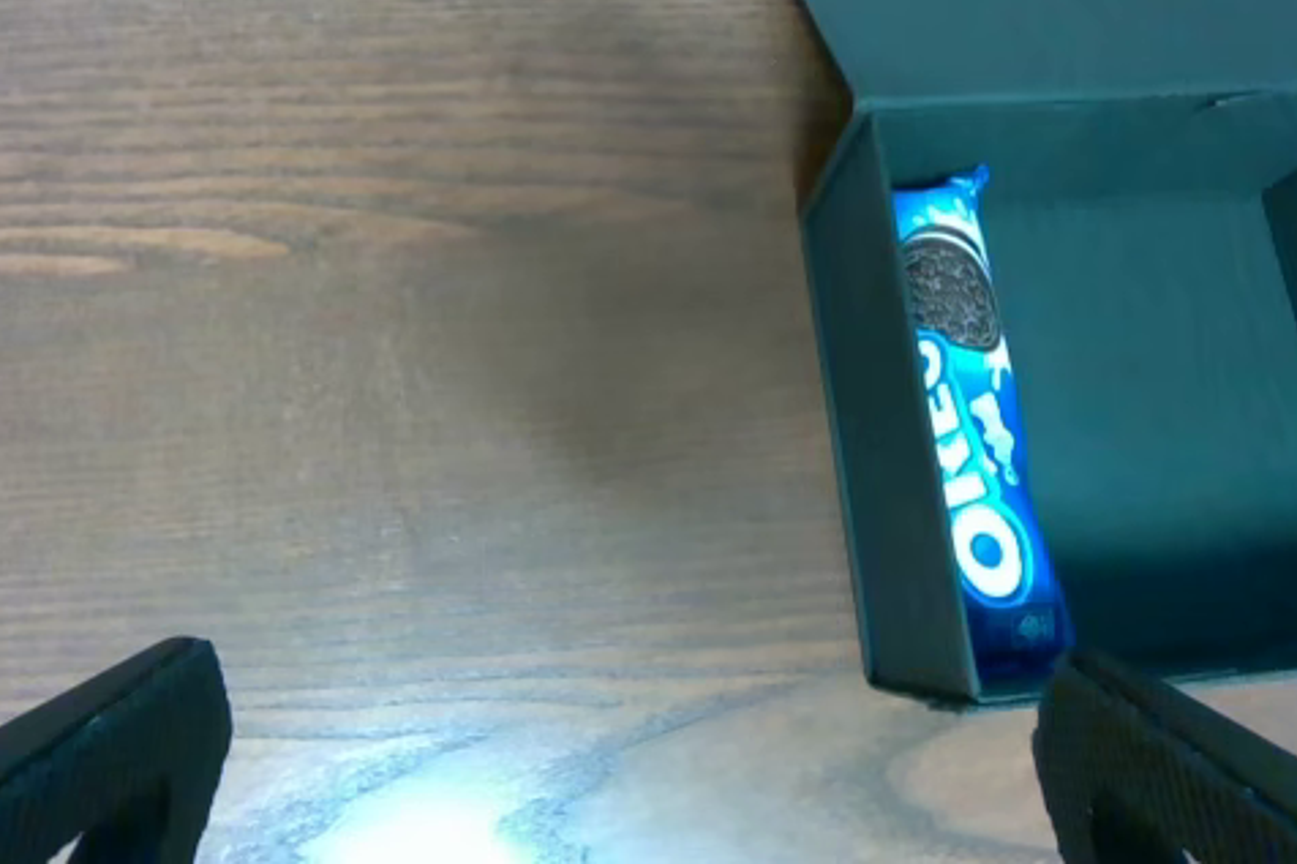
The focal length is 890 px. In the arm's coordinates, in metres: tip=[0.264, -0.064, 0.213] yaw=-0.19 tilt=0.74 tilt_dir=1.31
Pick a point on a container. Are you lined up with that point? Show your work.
Container: at (1164, 47)
Where the gripper would land if lowered vertically: (579, 646)
Offset right in the image ~ 0.191 m
Offset up in the image ~ 0.196 m
Image right, in the arm's axes = (cos(yaw), sin(yaw)) = (cos(-0.19), sin(-0.19)) = (0.982, -0.189)
Image up, in the arm's axes = (-sin(yaw), cos(yaw)) = (0.189, 0.982)
Move = offset right * image right + offset up * image up = 0.191 * (0.982, -0.189) + 0.196 * (0.189, 0.982) = (0.225, 0.156) m
Target = tip + move = (0.264, -0.064) + (0.225, 0.156) = (0.489, 0.092) m
Distance to move = sqrt(0.225**2 + 0.156**2) = 0.274 m
Lined up (within 0.02 m)? 0.274 >= 0.02, so no
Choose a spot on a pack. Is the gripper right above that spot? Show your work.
Pack: at (965, 440)
Where the gripper would land if lowered vertically: (579, 646)
Offset right in the image ~ 0.126 m
Offset up in the image ~ 0.068 m
Image right, in the arm's axes = (cos(yaw), sin(yaw)) = (cos(-0.19), sin(-0.19)) = (0.982, -0.189)
Image up, in the arm's axes = (-sin(yaw), cos(yaw)) = (0.189, 0.982)
Move = offset right * image right + offset up * image up = 0.126 * (0.982, -0.189) + 0.068 * (0.189, 0.982) = (0.137, 0.043) m
Target = tip + move = (0.264, -0.064) + (0.137, 0.043) = (0.401, -0.021) m
Distance to move = sqrt(0.137**2 + 0.043**2) = 0.144 m
Lined up (within 0.02 m)? 0.144 >= 0.02, so no
